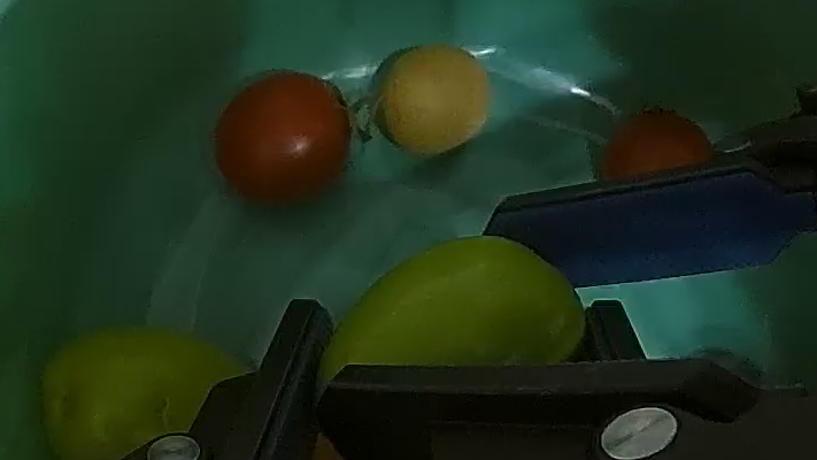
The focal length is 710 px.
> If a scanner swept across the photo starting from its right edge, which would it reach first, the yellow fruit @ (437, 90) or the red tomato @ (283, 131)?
The yellow fruit.
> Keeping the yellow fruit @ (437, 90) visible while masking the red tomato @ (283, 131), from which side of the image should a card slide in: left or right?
Left.
